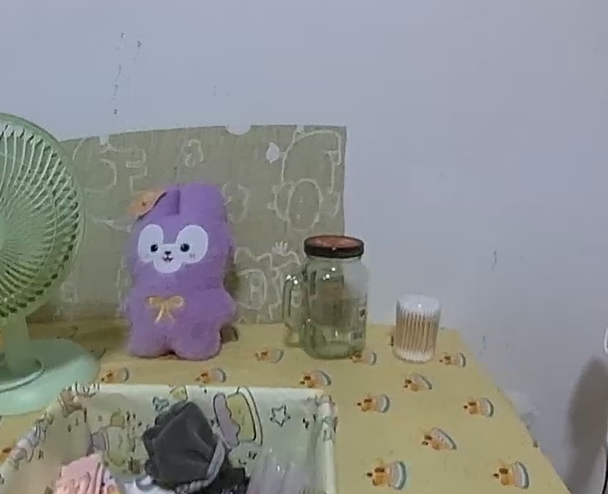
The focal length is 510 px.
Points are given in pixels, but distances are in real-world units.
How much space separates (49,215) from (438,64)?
526 millimetres

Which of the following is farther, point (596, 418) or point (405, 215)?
point (596, 418)

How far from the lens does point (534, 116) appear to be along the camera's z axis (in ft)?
2.230

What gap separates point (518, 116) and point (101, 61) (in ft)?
1.886

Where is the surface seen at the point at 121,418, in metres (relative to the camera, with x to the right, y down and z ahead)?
(-0.134, 0.122, 0.337)

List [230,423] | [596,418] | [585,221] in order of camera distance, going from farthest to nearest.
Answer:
[596,418] → [585,221] → [230,423]

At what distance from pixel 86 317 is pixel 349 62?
0.522 meters

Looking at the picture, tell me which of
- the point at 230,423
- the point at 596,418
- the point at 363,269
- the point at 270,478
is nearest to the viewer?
the point at 270,478

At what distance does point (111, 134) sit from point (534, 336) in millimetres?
700

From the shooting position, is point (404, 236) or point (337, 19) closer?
point (337, 19)

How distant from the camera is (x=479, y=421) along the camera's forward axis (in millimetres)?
476

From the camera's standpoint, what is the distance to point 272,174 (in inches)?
26.66

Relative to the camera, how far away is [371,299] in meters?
0.723

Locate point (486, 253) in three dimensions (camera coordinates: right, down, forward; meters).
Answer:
(0.270, -0.001, 0.720)

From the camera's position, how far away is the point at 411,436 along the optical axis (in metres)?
0.448

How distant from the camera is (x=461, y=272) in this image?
72.4cm

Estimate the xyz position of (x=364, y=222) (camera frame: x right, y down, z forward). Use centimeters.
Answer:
(8.3, -3.5, 69.9)

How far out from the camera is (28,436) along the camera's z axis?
269 millimetres

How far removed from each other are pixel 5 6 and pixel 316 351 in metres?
0.658

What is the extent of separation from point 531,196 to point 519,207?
0.026 meters

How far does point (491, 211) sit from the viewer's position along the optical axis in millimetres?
706

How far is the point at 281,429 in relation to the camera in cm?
33.8

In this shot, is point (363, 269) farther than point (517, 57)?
No
